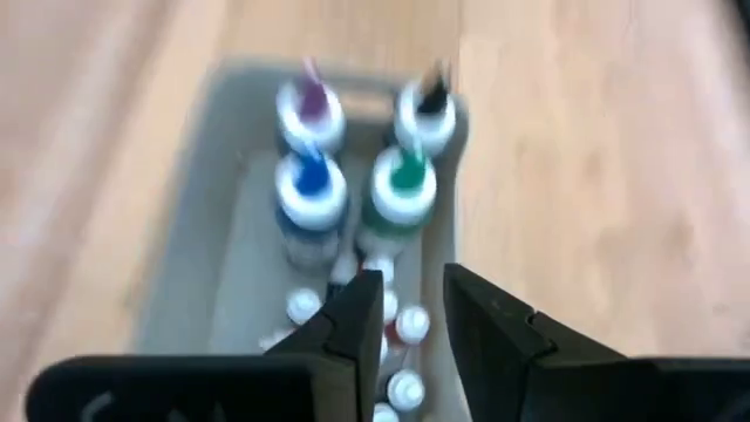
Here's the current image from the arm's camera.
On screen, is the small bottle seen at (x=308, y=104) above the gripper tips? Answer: yes
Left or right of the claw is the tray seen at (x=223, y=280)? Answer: left
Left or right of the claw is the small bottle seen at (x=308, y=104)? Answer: left
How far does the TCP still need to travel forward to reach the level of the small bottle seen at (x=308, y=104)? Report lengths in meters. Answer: 0.062 meters
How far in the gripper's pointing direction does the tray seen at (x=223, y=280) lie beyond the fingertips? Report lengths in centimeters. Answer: 10.3 centimeters
